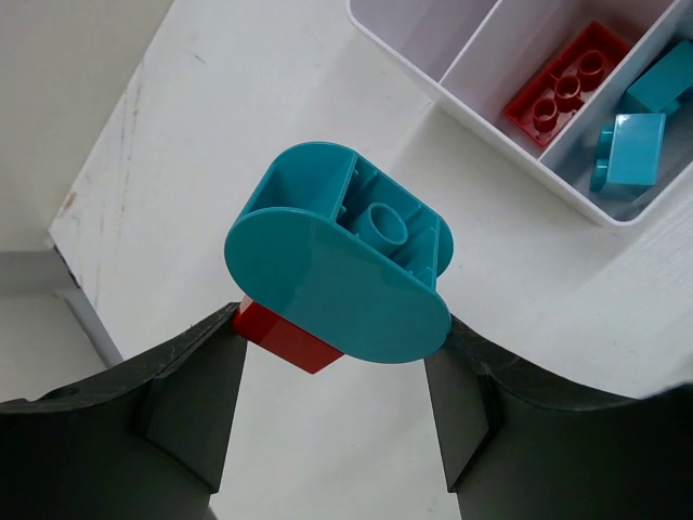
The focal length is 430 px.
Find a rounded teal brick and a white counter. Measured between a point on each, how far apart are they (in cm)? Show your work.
Rounded teal brick: at (336, 287), depth ≈ 10.5 cm
White counter: at (217, 141), depth ≈ 38.4 cm
Offset across the image ≈ 16.7 cm
Depth offset = 38.4 - 10.5 = 27.9 cm
Distance = sqrt(offset across the image^2 + depth offset^2) = sqrt(16.7^2 + 27.9^2) = 32.5 cm
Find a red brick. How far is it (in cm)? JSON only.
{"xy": [565, 83], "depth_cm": 23.9}
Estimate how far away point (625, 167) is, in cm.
18.9
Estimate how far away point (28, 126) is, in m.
0.400
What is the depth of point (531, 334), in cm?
27.2
